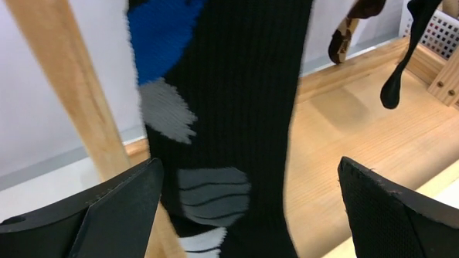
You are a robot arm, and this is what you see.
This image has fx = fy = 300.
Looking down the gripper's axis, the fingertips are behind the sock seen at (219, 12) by 2 cm.
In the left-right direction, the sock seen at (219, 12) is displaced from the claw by 1 cm left.
